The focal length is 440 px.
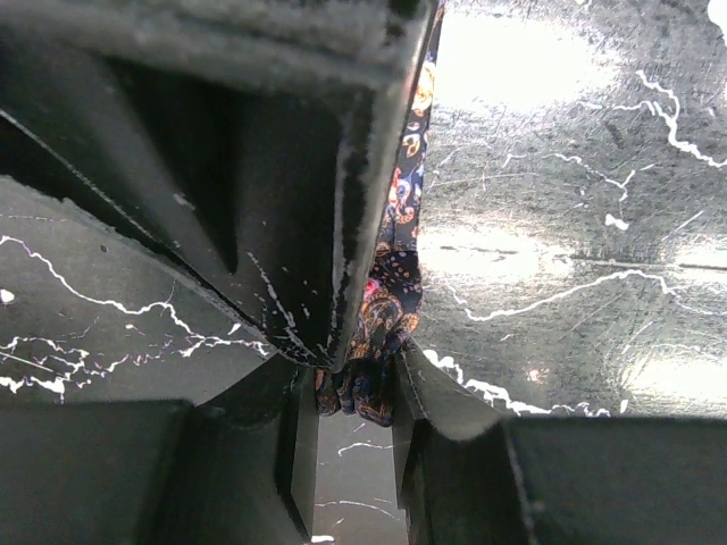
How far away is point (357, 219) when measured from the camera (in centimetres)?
5.0

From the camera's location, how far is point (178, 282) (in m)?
0.146

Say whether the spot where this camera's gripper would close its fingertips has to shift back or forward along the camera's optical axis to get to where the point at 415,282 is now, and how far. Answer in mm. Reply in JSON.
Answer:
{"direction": "back", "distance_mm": 23}

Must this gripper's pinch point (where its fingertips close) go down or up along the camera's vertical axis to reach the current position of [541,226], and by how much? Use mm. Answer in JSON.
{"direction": "up", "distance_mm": 36}

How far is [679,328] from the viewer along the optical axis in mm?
160

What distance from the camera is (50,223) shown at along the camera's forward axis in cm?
13.7

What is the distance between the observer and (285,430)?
6.8 centimetres

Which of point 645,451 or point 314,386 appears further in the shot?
point 314,386

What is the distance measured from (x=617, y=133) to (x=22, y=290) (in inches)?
7.71

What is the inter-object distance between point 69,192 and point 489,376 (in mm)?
144

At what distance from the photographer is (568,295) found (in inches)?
6.03

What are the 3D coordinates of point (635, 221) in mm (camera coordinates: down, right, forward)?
(-18, 88, 143)

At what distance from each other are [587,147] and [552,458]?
0.124m

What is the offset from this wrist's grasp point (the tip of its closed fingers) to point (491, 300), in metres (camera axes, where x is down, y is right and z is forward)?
(-0.011, 0.045, 0.003)

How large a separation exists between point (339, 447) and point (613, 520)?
159mm

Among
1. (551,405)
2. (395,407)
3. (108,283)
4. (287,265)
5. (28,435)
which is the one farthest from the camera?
(551,405)

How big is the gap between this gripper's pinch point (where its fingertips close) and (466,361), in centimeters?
4.3

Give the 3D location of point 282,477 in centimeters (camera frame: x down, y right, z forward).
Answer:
(3.0, -1.2, 6.5)

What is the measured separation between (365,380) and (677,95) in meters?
0.123

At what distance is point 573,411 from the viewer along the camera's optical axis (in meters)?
0.173

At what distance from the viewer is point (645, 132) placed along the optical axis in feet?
0.433

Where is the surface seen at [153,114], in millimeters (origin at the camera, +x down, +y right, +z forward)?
(-16, -21, 43)

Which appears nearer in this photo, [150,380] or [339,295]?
[339,295]

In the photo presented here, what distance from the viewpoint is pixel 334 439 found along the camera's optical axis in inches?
6.89

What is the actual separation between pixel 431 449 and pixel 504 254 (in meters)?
0.093

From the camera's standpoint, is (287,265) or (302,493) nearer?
(287,265)

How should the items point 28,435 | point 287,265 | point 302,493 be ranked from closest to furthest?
1. point 28,435
2. point 287,265
3. point 302,493
